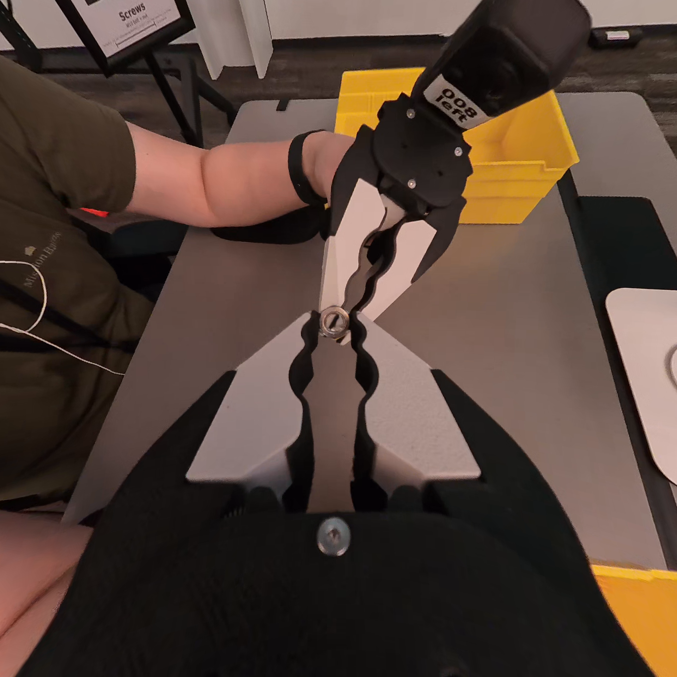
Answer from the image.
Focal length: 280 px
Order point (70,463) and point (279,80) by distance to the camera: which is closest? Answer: Point (70,463) is closer.
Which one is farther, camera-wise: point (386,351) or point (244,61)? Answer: Point (244,61) is further away.
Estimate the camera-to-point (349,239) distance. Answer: Point (349,239) sits about 18.2cm away.
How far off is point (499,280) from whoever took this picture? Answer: That's 37.7cm.
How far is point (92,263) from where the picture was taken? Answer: 36.7cm, roughly.
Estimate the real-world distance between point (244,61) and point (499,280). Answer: Estimated: 274.4cm.
